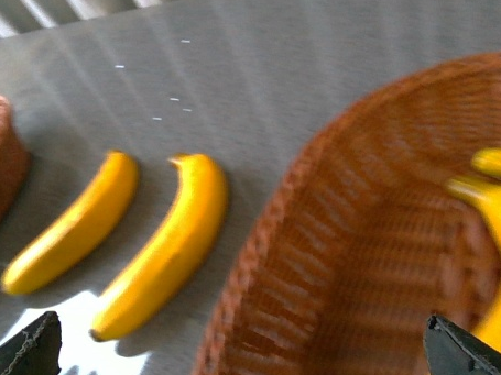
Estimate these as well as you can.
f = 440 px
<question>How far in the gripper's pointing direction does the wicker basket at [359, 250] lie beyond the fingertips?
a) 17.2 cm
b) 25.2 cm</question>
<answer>a) 17.2 cm</answer>
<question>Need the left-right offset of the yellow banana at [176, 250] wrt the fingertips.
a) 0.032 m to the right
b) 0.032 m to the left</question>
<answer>b) 0.032 m to the left</answer>
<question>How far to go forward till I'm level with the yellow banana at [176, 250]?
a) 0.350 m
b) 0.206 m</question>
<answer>b) 0.206 m</answer>
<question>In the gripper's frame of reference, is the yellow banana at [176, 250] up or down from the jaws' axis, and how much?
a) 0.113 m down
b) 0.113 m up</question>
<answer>a) 0.113 m down</answer>
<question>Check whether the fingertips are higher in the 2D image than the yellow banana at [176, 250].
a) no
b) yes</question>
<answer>a) no</answer>
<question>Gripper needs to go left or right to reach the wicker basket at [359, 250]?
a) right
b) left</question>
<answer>a) right</answer>
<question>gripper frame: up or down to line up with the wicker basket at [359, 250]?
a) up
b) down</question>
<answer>b) down</answer>
